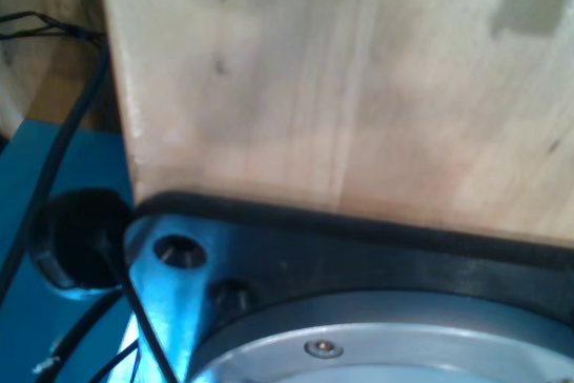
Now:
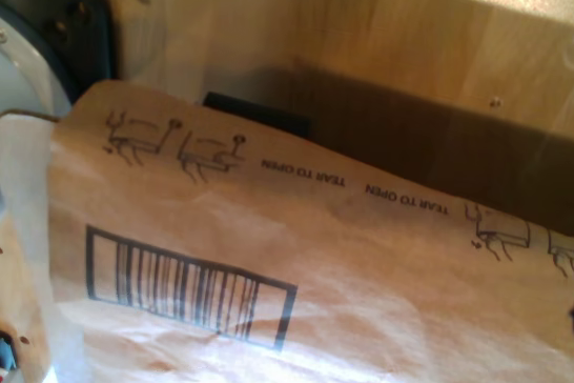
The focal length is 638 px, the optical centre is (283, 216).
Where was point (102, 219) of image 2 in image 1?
out of view
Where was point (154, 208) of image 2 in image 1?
out of view
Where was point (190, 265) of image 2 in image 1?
out of view
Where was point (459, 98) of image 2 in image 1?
out of view
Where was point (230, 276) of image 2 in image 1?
out of view
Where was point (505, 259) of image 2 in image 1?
out of view
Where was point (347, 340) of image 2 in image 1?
out of view
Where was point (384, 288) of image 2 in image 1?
out of view
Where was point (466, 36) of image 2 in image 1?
out of view
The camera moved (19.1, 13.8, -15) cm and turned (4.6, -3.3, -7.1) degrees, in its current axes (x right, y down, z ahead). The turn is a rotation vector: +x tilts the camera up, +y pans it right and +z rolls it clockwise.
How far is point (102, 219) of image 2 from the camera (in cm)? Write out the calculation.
In image 1: out of view, so can't triangulate
Depth ~ 21.5 cm
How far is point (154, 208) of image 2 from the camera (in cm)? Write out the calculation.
In image 1: out of view, so can't triangulate
Depth ~ 20.8 cm
